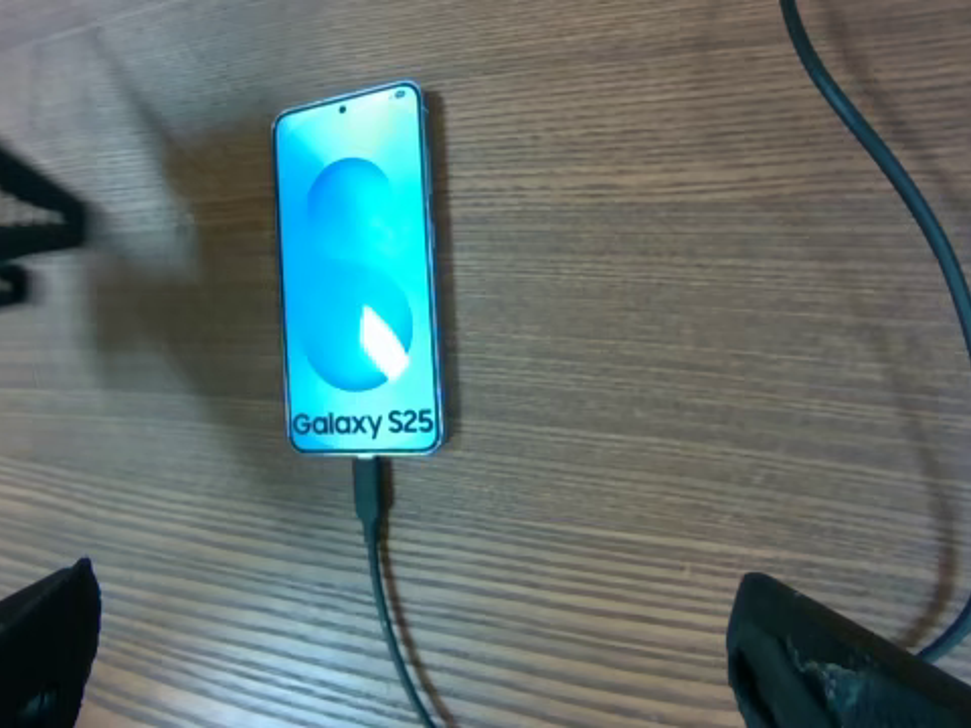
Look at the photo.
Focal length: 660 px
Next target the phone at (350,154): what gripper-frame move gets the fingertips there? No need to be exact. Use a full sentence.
Expressed in the hand's own frame, the displacement to the phone at (350,154) is 27mm to the left, 37mm up and 206mm forward.

